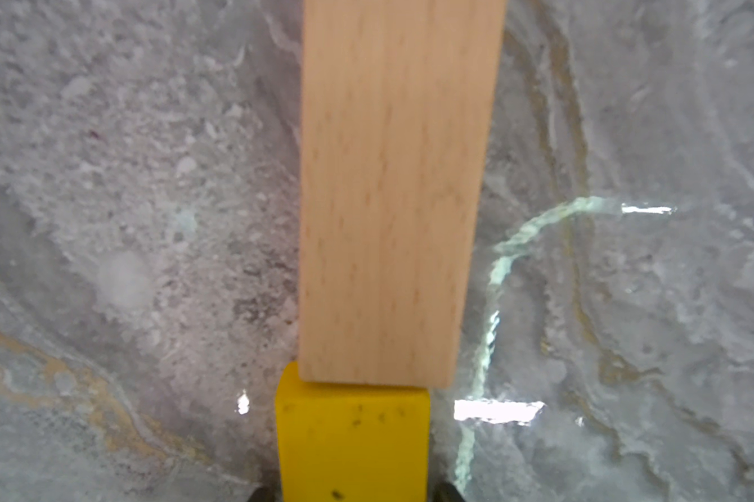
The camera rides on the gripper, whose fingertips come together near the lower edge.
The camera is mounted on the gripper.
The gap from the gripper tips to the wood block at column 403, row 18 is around 4 inches.
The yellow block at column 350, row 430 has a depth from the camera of 3 inches.
